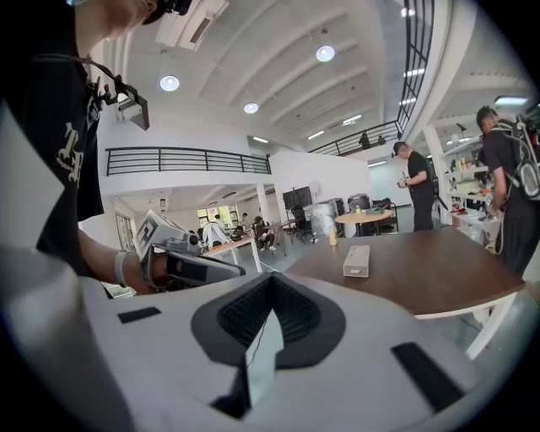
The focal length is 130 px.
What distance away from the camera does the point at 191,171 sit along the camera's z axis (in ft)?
11.30

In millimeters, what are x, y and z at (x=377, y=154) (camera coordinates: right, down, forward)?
(3733, -2091, 3546)

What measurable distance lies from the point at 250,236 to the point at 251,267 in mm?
863

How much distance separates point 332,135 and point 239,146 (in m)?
4.29

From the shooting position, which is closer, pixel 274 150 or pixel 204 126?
pixel 204 126

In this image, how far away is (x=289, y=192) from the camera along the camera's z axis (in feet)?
15.12

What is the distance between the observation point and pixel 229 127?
14.253 ft

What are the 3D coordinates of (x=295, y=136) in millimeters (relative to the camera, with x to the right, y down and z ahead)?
(1229, -4120, 6142)

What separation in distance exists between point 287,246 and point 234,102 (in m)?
5.72

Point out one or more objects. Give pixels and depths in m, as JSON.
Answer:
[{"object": "box", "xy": [357, 261], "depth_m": 0.528}]

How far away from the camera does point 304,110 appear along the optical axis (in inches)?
190.01

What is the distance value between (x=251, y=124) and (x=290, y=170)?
2.76 meters

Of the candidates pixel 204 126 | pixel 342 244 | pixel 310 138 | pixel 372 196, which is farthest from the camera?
pixel 310 138

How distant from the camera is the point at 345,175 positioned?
11.339ft

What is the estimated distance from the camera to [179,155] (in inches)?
125.29

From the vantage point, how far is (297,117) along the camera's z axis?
17.270 feet

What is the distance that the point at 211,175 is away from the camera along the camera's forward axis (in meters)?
3.87
